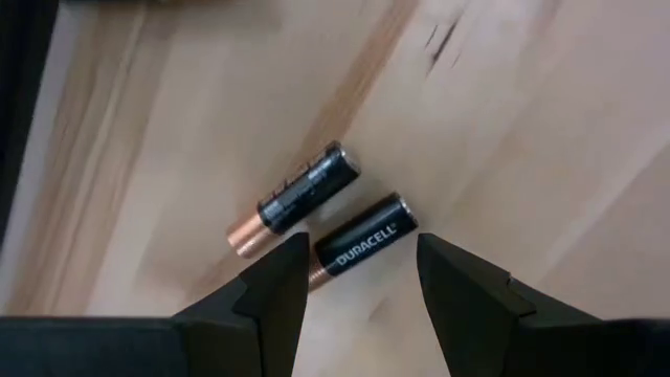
<question>State the lateral offset of the battery seen at column 325, row 176 with respect to the gripper tips. Answer in centimetres.</question>
<answer>1.4 cm to the left</answer>
<question>How far up or down in the gripper frame must the TCP shift to be aligned with the battery seen at column 325, row 176? Answer in centimetres.</question>
<answer>2.5 cm up</answer>
